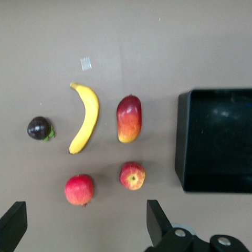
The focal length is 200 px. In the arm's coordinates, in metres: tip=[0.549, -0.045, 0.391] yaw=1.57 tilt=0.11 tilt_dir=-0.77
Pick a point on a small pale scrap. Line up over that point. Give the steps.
Small pale scrap: at (85, 63)
Going straight down, the gripper lands at: (107, 127)
Offset right in the picture ≈ -0.055 m
Offset up in the picture ≈ 0.169 m
Picture right, in the arm's axes = (cos(yaw), sin(yaw)) = (cos(1.57), sin(1.57)) = (0.001, 1.000)
Picture up, in the arm's axes = (-sin(yaw), cos(yaw)) = (-1.000, 0.001)
Move = offset right × picture right + offset up × picture up = -0.055 × (0.001, 1.000) + 0.169 × (-1.000, 0.001) = (-0.169, -0.055) m
Goal = tip + move = (0.549, -0.045) + (-0.169, -0.055) = (0.380, -0.100) m
Length of the move = √((-0.169)² + (-0.055)²) = 0.178 m
Lined up already (within 0.02 m)? 0.178 ≥ 0.02, so no
